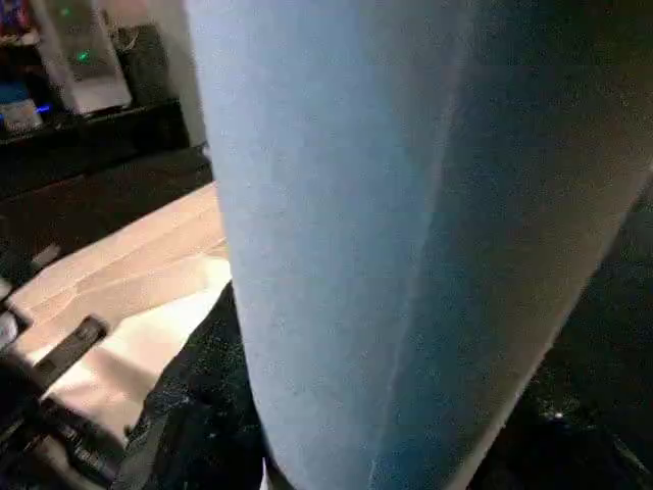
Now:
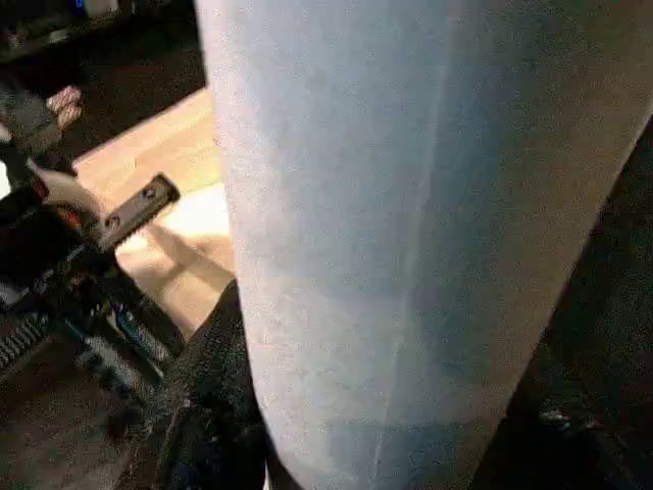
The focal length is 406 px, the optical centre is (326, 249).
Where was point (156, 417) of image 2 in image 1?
on the gripper
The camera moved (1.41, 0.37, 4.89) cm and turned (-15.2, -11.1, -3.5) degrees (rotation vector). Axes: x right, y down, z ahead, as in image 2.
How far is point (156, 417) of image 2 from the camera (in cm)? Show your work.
In image 1: it moves with the camera, so can't triangulate
Depth: about 6.8 cm
